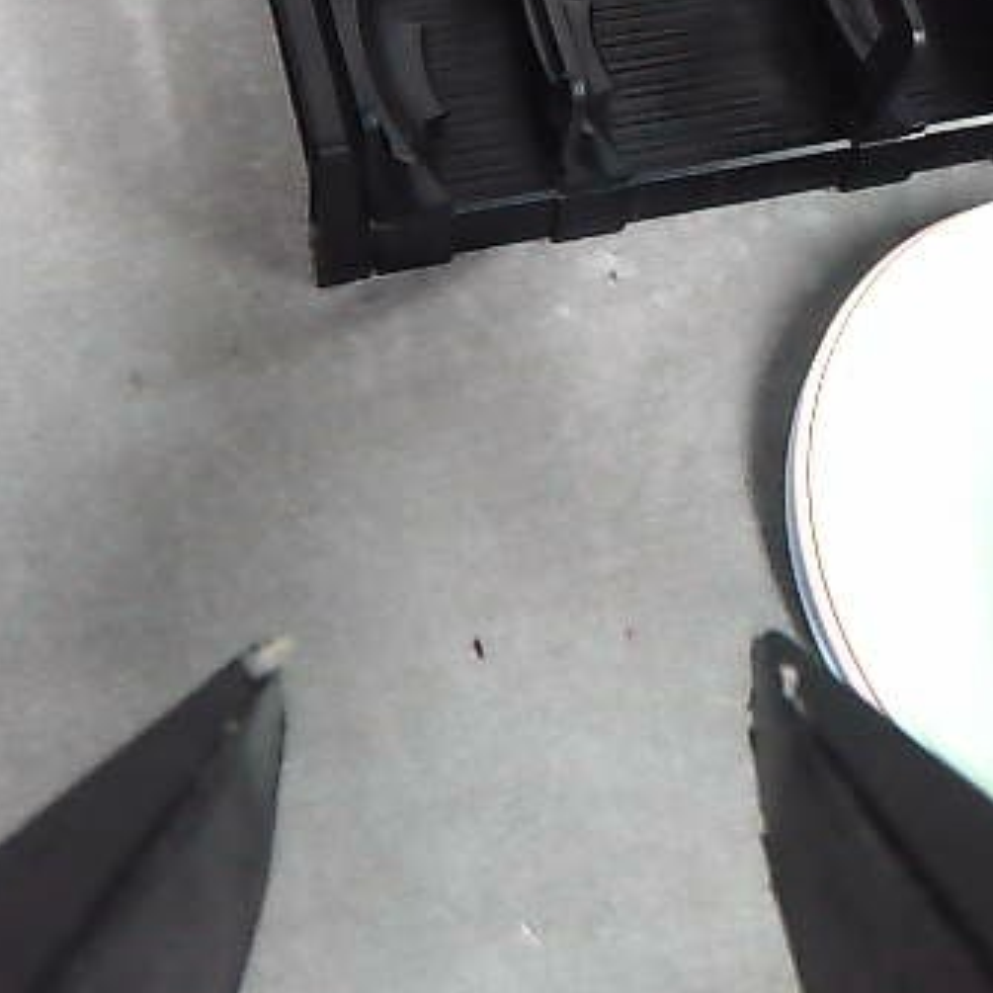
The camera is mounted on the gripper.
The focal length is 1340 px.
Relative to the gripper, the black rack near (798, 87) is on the right.
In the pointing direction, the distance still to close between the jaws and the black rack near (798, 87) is 34 cm.
